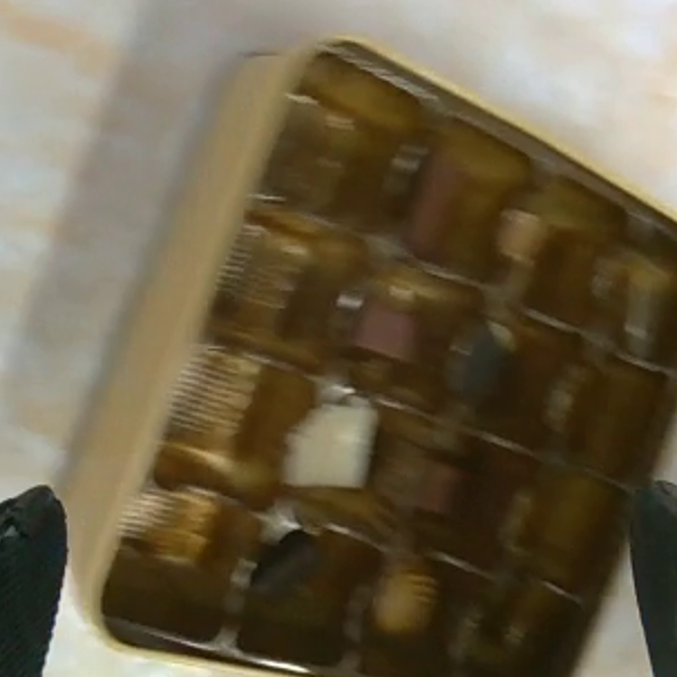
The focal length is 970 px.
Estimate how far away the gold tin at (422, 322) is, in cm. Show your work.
Real size ~ 17.9 cm
Opposite edges: (277, 672), (507, 121)
Size in the image = sqrt((507 - 277)**2 + (672 - 121)**2) = 597 px
Distance from the camera = focal length * real size / size in the image = 970 * 17.9 / 597 = 29.1 cm
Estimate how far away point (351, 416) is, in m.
0.298
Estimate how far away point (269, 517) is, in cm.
29.5
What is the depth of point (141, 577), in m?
0.277
